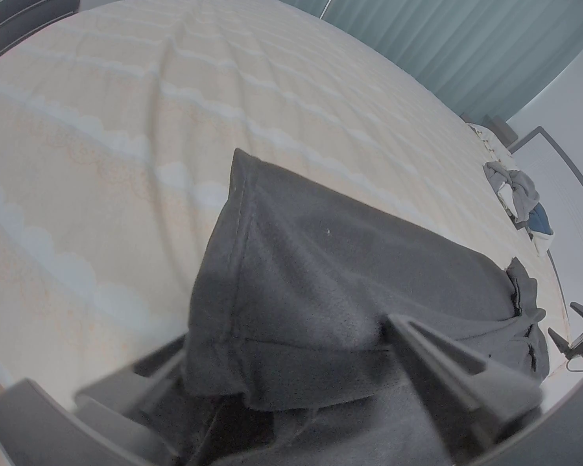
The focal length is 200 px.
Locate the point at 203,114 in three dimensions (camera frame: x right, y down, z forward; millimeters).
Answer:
(-67, -86, 130)

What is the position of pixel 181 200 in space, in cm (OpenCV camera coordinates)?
(-6.0, -1.7, 10.3)

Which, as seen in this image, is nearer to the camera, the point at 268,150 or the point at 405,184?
the point at 268,150

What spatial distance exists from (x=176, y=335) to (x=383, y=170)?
0.697ft

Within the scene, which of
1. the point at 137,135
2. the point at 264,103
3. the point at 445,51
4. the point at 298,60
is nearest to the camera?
the point at 137,135

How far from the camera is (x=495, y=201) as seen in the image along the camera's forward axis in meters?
0.377

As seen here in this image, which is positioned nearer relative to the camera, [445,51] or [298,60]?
[298,60]

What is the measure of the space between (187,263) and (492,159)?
140.5 centimetres

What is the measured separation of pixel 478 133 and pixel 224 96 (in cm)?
157.3

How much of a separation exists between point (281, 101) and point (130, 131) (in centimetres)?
13.4

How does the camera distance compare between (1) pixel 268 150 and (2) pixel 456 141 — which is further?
(2) pixel 456 141

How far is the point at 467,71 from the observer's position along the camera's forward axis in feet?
2.806

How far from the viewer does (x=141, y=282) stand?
79 millimetres

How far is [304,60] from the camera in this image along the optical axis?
0.257 m

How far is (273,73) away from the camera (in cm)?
19.6

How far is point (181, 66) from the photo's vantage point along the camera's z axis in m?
0.145

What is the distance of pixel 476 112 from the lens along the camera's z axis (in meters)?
1.084

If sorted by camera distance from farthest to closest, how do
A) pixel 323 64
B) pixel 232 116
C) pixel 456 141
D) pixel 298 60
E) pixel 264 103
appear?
pixel 456 141 → pixel 323 64 → pixel 298 60 → pixel 264 103 → pixel 232 116

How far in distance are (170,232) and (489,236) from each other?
1.406 ft

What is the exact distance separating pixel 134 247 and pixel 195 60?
19.6cm

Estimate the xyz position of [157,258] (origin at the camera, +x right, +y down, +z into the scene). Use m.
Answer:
(-0.063, 0.013, 0.086)

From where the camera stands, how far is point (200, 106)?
13.2 cm

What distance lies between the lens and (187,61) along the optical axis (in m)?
0.151
